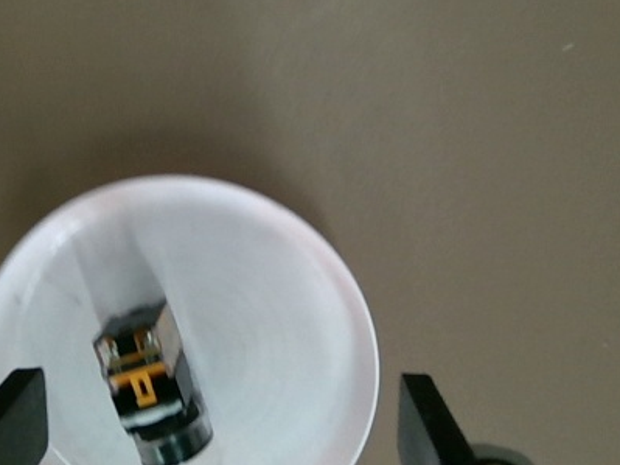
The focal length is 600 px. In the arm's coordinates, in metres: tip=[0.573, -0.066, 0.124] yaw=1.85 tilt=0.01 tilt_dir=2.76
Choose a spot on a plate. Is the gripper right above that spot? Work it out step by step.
Plate: at (269, 307)
Where the gripper would land: (240, 272)
Gap right in the picture ≈ 0.013 m
Gap up in the picture ≈ -0.016 m
Picture right, in the arm's axes = (cos(yaw), sin(yaw)) = (cos(1.85), sin(1.85)) = (-0.276, 0.961)
Picture up, in the arm's axes = (-sin(yaw), cos(yaw)) = (-0.961, -0.276)
Move = gap right × picture right + gap up × picture up = 0.013 × (-0.276, 0.961) + (-0.016) × (-0.961, -0.276) = (0.012, 0.017) m
Target = tip + move = (0.573, -0.066) + (0.012, 0.017) = (0.585, -0.049) m
Distance to move = √(0.012² + 0.017²) = 0.021 m
Lined up (within 0.02 m)? 0.021 ≥ 0.02, so no
